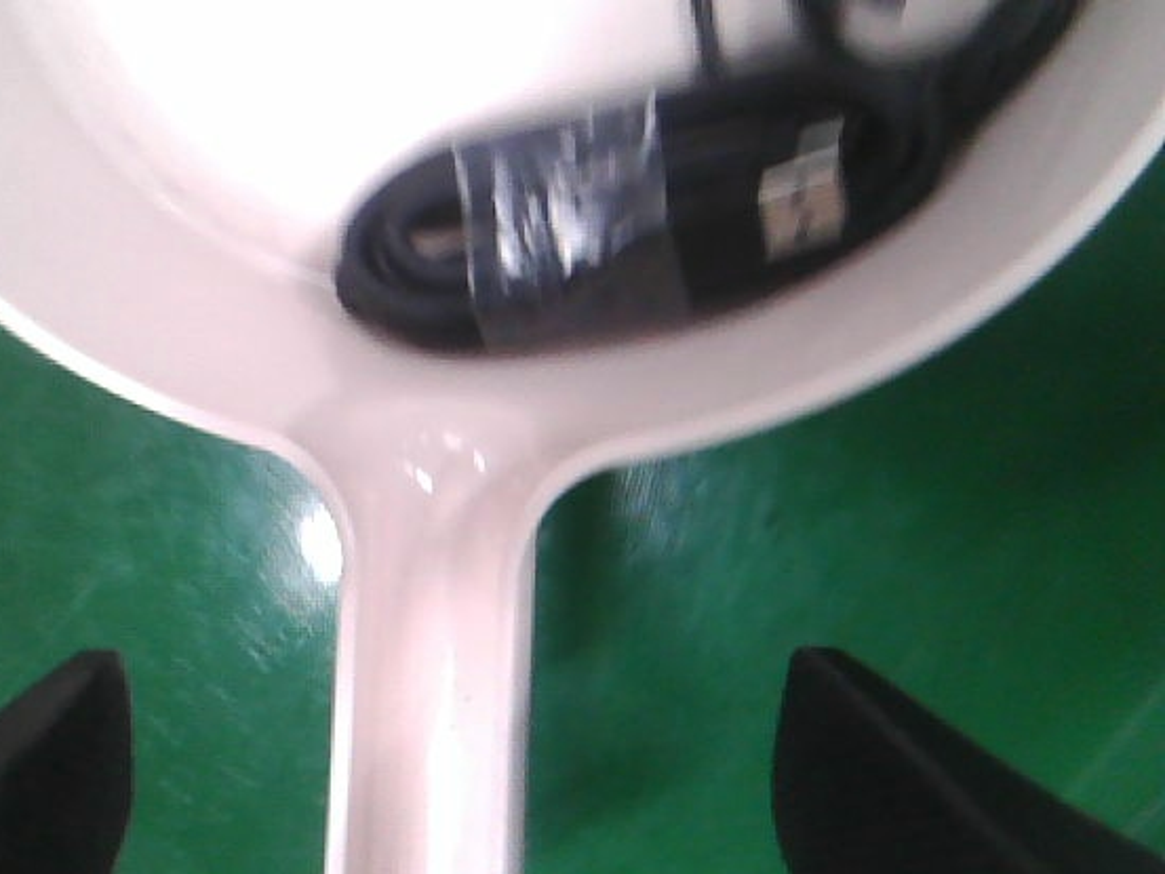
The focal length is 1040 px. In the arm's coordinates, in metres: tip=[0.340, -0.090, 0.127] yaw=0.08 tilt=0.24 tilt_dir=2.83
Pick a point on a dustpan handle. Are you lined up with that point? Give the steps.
Dustpan handle: pixel (430, 717)
Where the gripper would land: (510, 602)
Gap right in the image ≈ -0.012 m
Gap up in the image ≈ -0.019 m
Image right, in the arm's axes = (cos(yaw), sin(yaw)) = (cos(0.08), sin(0.08)) = (0.997, 0.080)
Image up, in the arm's axes = (-sin(yaw), cos(yaw)) = (-0.080, 0.997)
Move = gap right × image right + gap up × image up = -0.012 × (0.997, 0.080) + (-0.019) × (-0.080, 0.997) = (-0.010, -0.020) m
New position = tip + move = (0.340, -0.090) + (-0.010, -0.020) = (0.330, -0.110) m
Length of the move = √((-0.010)² + (-0.020)²) = 0.022 m
Lined up (within 0.02 m)? 0.022 ≥ 0.02, so no
